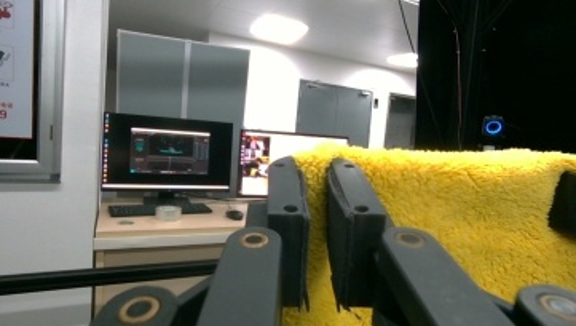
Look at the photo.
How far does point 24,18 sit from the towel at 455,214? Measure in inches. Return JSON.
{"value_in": 51.1}
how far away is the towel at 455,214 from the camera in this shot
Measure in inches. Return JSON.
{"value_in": 5.3}
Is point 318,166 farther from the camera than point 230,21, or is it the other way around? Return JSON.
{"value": "point 230,21"}
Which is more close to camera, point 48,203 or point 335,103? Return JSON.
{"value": "point 48,203"}
